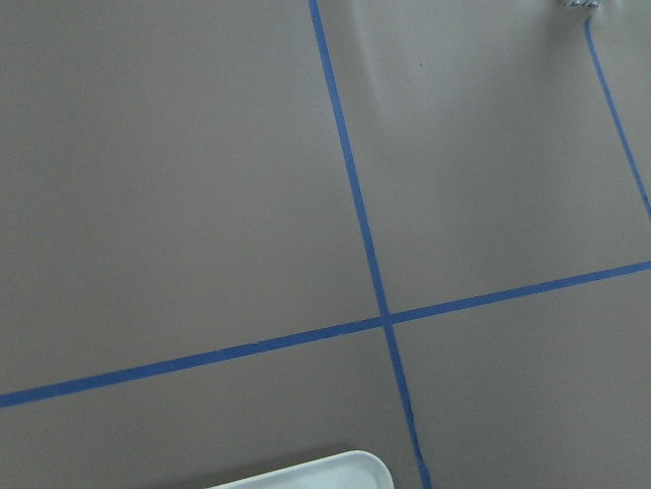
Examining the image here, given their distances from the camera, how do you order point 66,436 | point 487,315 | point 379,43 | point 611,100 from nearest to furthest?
point 66,436, point 487,315, point 379,43, point 611,100

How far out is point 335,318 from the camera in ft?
1.51

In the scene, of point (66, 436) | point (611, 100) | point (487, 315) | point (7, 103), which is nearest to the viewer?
point (66, 436)

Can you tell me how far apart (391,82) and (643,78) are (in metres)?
0.40

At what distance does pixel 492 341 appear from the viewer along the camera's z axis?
1.648 feet

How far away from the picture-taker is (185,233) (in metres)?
0.44

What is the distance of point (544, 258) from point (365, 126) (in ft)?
0.84

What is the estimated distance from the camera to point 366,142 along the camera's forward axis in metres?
0.52

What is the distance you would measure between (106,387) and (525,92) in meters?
0.57

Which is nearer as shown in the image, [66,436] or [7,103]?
[66,436]

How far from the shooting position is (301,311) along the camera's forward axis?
0.45 metres

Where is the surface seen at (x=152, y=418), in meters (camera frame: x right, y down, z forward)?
(-0.146, 0.143, 0.397)

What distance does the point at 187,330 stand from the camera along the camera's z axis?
422mm

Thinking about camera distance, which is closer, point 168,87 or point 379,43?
point 168,87

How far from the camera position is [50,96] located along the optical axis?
0.44m

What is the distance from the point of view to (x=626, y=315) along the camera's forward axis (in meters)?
0.56

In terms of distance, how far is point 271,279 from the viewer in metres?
0.45

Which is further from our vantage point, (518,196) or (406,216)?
(518,196)

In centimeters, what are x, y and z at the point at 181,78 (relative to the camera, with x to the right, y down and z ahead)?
(-14.5, -16.9, 47.6)

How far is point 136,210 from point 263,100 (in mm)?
173

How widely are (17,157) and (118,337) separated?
0.601 ft

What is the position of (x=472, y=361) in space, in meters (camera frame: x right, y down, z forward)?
(0.152, 0.118, 0.490)

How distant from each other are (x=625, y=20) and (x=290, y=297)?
0.65 m
